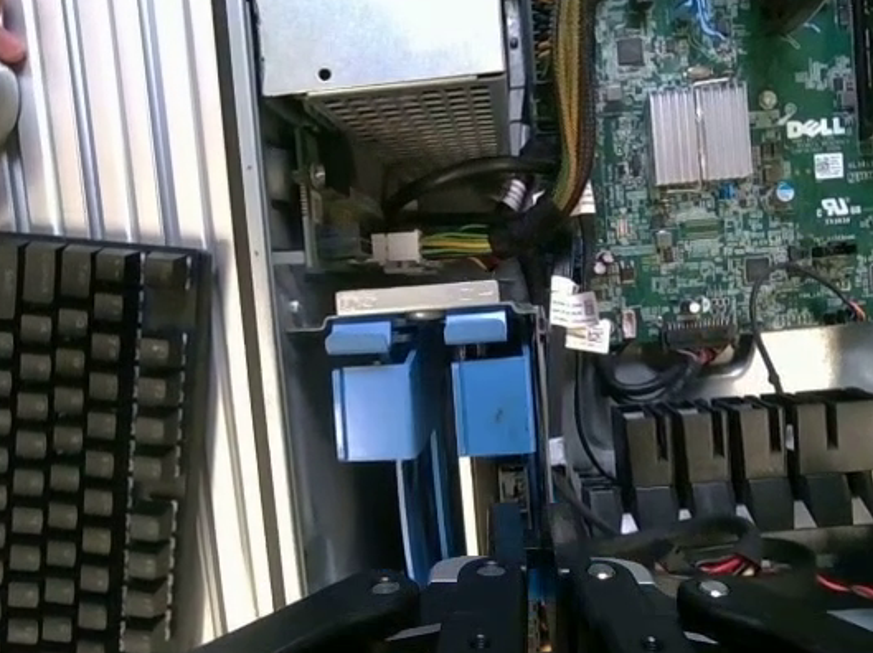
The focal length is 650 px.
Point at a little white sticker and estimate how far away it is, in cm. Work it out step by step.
Position in the image: (591, 338)
Opposite edges: (566, 337), (609, 337)
Span in pixels = 609 - 566 = 43 px
Actual span: about 1.7 cm
Depth = focal length * actual span / span in pixels = 650 * 1.7 / 43 = 25.7 cm
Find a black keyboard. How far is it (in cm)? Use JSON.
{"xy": [81, 338], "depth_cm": 31.4}
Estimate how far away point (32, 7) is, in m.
0.341
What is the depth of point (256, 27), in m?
0.166
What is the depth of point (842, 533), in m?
0.230
